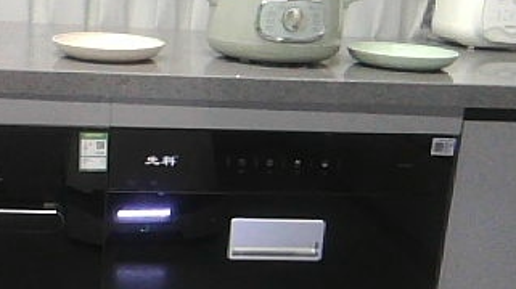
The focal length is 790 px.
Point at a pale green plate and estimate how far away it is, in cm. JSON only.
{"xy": [404, 53], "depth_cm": 149.4}
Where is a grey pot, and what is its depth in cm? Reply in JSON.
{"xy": [278, 24], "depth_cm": 131.4}
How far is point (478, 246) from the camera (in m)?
1.369
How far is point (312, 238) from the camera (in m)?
1.341
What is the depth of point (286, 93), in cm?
125.4
